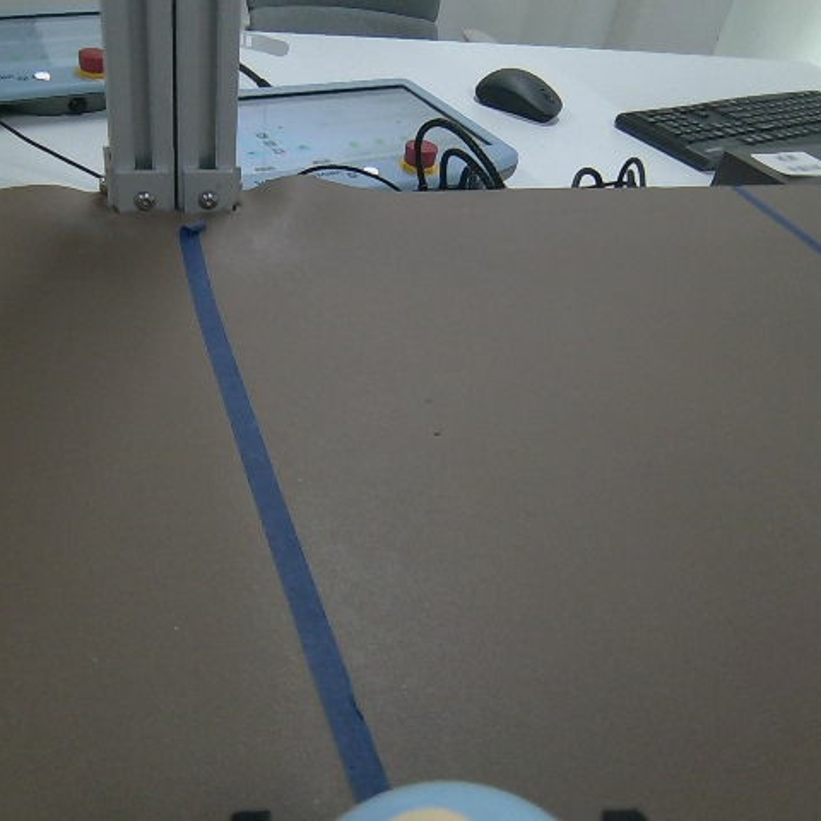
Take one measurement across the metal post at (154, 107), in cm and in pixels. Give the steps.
True size ~ 6.2 cm
Edge pixels: (106, 107), (238, 107)
Size in pixels = 238 - 106 = 132 px
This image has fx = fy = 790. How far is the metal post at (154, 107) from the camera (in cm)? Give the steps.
Distance from the camera = focal length * true size / size in pixels = 790 * 6.2 / 132 = 37.1 cm
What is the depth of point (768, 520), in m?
0.30
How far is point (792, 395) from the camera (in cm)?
36.9
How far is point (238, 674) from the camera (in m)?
0.22
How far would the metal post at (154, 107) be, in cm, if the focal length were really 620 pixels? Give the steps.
Distance from the camera = focal length * true size / size in pixels = 620 * 6.2 / 132 = 29.1 cm
